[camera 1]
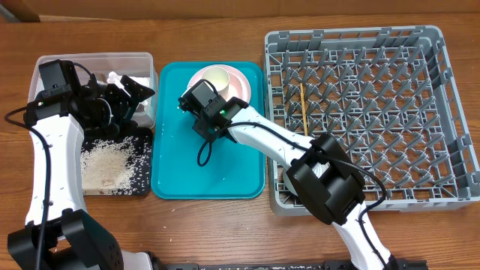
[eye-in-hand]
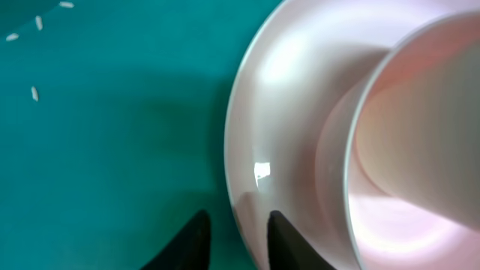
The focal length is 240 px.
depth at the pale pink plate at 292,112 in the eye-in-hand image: 4.8 inches.
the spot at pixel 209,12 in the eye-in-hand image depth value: 4.9 inches.
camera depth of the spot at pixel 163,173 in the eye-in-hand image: 4.7 inches.
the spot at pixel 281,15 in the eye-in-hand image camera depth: 4.6 inches.
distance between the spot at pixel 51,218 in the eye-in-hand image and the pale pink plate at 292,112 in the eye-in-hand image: 4.9 inches.
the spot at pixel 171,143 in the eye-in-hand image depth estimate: 4.7 inches.
